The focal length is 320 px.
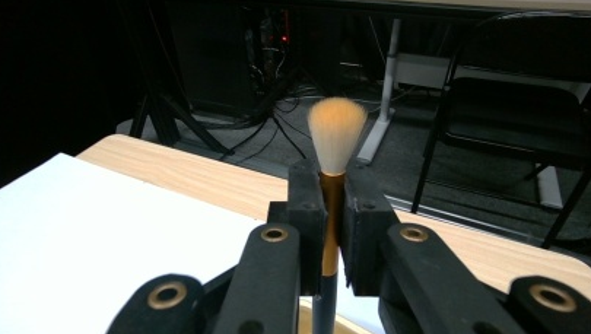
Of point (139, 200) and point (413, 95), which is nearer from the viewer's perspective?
point (139, 200)

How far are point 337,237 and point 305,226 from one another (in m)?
0.02

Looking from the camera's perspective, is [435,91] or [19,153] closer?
[19,153]

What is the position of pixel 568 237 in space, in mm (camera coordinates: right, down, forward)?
(1008, 259, 1154)

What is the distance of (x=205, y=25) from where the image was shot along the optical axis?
1.42m

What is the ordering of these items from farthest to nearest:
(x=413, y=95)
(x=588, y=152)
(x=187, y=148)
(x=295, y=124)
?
(x=413, y=95) → (x=295, y=124) → (x=187, y=148) → (x=588, y=152)

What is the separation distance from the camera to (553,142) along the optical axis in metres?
0.87

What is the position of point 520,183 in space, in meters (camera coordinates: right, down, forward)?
(0.959, 0.069, 1.335)

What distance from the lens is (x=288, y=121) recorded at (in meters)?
1.83

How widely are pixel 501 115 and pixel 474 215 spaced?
454 millimetres

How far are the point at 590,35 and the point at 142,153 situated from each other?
97.2 cm

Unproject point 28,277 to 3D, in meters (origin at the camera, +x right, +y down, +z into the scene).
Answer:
(-0.310, 0.129, 0.367)

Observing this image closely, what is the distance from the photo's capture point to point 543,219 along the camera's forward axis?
3.928 ft

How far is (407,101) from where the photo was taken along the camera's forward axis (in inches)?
75.40

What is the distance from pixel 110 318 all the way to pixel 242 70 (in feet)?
4.60

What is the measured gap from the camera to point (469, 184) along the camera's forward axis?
1.34 m

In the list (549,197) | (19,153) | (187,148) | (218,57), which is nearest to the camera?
(19,153)

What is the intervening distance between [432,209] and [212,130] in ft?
3.97

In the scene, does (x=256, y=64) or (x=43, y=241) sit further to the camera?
(x=256, y=64)

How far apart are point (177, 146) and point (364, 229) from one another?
1.75 m

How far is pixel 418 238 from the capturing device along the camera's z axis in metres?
0.07

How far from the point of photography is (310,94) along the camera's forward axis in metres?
2.07

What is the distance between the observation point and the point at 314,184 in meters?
0.09
